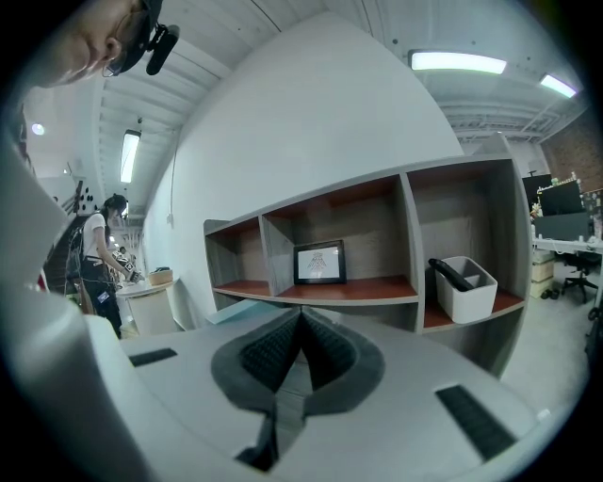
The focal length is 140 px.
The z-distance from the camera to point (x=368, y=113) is 12.5 inches.
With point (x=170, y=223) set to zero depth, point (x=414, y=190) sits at -34.0 inches.
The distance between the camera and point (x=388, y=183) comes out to 9.0 inches.
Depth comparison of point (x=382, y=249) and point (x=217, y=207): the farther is point (x=217, y=207).
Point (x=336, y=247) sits 14.4 inches from the camera.
